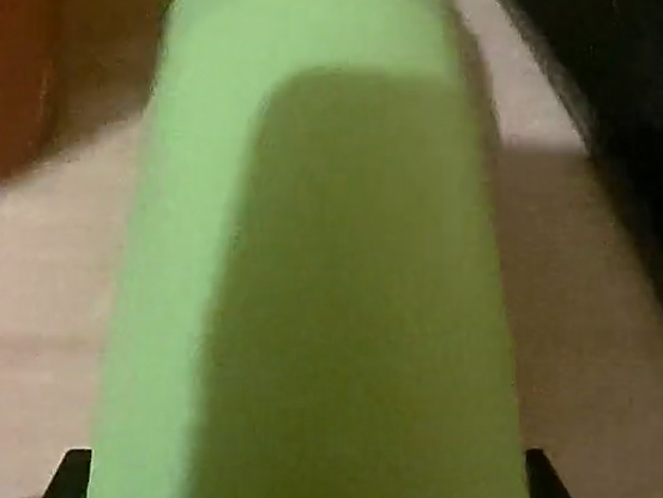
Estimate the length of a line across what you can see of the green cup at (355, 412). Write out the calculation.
Actual span ≈ 5.7 cm
Opposite edges: (98, 412), (517, 412)
Span in the image = 517 - 98 = 419 px
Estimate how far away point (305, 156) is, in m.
0.100
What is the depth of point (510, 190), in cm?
19.1
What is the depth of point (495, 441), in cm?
9.4
